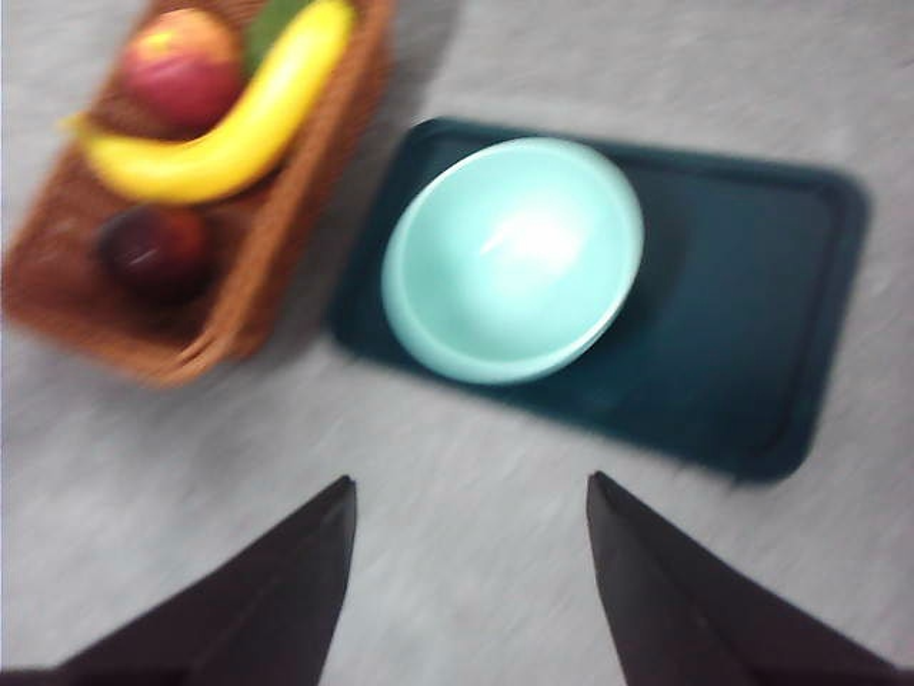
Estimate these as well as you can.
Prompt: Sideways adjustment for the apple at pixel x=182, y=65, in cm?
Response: left by 18.0 centimetres

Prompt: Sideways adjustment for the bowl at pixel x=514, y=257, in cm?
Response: right by 2.6 centimetres

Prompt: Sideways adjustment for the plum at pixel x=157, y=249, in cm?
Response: left by 18.0 centimetres

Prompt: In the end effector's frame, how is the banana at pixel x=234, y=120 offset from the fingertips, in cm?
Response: left by 14.4 centimetres, then up by 5.4 centimetres, then forward by 31.8 centimetres

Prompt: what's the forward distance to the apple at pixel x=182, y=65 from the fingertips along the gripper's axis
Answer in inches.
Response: approximately 13.3 inches

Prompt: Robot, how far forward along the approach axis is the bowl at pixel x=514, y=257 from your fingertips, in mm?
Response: approximately 247 millimetres

